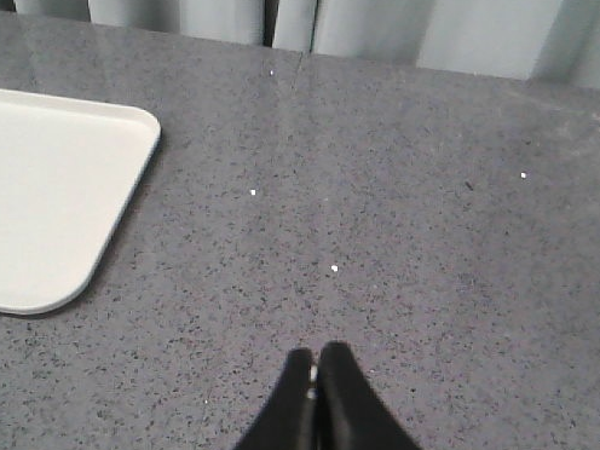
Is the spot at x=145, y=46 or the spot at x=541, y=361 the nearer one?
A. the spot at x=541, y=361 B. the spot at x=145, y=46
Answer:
A
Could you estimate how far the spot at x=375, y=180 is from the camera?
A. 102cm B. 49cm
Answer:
B
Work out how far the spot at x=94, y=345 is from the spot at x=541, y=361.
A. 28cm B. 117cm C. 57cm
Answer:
A
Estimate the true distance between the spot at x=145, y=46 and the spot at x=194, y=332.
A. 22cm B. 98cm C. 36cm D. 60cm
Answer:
C
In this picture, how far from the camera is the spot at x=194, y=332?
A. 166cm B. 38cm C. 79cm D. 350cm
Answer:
B
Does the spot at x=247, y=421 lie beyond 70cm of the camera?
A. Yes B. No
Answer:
B
